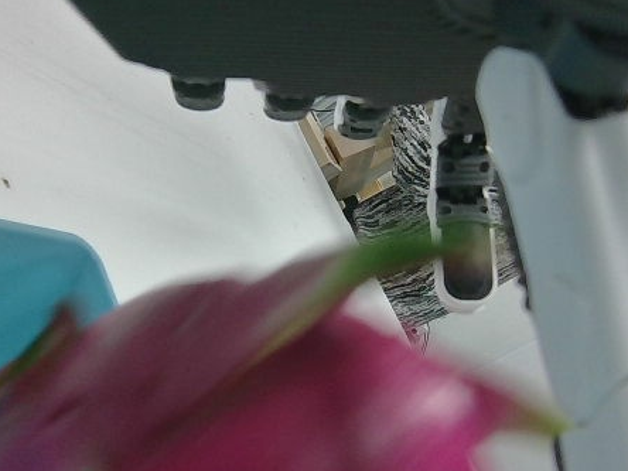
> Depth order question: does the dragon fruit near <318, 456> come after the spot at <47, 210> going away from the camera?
no
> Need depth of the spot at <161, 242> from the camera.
It's about 57 cm away.
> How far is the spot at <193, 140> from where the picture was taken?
78 cm, roughly.
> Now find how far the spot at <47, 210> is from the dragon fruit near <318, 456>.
Somewhere around 38 cm.
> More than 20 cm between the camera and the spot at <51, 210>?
yes
